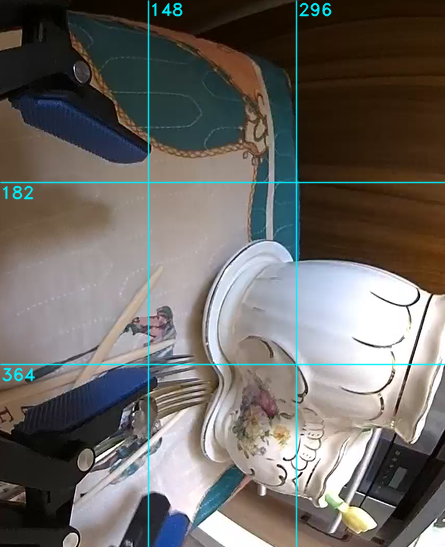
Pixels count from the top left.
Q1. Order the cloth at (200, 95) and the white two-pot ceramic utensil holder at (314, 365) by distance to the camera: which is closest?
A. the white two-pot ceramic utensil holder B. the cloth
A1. A

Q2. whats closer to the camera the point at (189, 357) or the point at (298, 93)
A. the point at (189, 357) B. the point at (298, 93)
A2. A

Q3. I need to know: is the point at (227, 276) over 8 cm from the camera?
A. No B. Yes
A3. B

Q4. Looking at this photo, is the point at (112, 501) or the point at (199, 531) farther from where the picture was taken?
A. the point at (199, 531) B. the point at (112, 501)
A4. A

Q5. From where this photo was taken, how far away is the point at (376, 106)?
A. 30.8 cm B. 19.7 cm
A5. A

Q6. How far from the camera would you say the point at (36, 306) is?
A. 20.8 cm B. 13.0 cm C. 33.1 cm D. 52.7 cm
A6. B

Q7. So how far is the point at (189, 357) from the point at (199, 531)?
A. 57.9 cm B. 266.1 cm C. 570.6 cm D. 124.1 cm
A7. D

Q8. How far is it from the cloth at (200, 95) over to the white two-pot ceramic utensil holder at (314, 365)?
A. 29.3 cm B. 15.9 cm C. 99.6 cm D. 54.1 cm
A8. B

